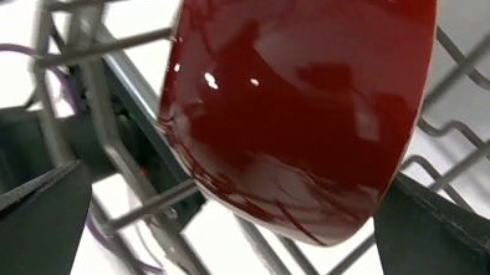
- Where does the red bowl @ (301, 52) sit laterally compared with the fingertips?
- right: 0.02 metres
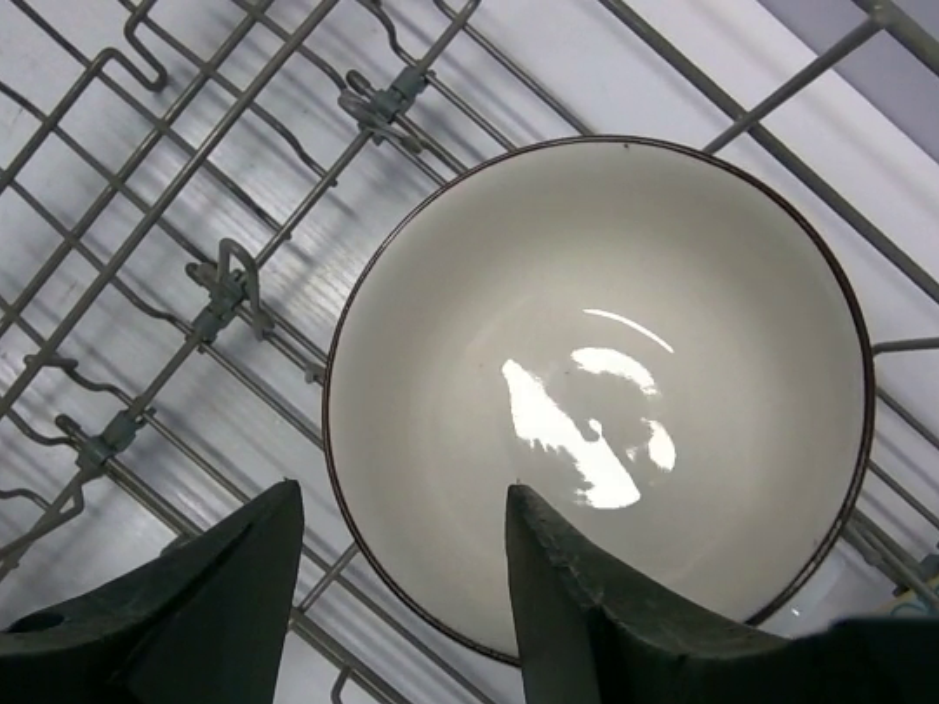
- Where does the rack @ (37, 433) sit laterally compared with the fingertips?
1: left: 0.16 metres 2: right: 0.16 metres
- 1
